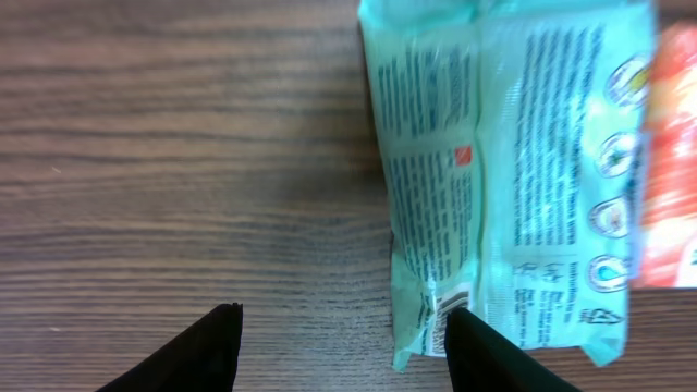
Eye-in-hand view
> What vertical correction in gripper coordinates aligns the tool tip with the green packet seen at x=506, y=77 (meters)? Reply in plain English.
In the tool frame, the vertical correction needed to align with the green packet seen at x=506, y=77 is 0.061 meters up.
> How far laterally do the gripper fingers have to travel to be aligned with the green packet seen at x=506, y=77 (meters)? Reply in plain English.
Measured sideways from the fingers, the position of the green packet seen at x=506, y=77 is 0.042 meters to the right.
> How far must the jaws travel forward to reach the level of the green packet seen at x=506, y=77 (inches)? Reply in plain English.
The approach depth from the fingertips to the green packet seen at x=506, y=77 is about 1.0 inches.
